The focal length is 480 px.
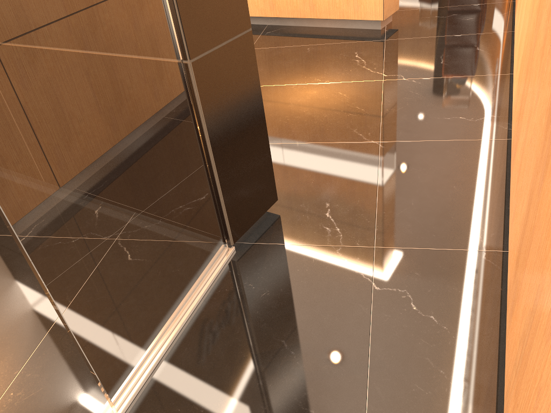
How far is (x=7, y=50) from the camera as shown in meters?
1.11

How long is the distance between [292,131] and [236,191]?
1193mm

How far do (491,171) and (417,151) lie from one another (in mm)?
436

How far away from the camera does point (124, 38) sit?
1.45 meters

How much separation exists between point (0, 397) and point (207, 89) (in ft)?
4.58

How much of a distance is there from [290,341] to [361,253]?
1.85 ft

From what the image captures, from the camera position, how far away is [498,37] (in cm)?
419

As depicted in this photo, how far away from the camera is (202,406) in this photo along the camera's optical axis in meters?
1.64

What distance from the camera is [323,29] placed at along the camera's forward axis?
199 inches

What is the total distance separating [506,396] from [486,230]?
969 millimetres

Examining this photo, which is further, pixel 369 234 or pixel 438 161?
pixel 438 161

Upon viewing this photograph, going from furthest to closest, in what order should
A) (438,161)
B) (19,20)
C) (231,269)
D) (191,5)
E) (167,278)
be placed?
(438,161)
(231,269)
(167,278)
(191,5)
(19,20)

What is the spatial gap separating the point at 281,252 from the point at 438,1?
443 cm

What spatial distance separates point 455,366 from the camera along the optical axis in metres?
1.64

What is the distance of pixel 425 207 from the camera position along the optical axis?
238cm

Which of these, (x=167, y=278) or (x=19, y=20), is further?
(x=167, y=278)

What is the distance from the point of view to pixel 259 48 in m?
4.84

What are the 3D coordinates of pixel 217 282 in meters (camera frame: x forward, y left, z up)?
(2.13, 0.26, -0.34)

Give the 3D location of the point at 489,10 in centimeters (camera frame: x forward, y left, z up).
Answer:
(487, -218, 200)

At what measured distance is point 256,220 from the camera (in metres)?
2.37

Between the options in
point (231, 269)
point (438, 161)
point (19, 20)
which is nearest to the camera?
point (19, 20)

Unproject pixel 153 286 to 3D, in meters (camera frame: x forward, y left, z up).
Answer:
(1.75, 0.45, -0.29)

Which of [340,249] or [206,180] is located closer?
[206,180]
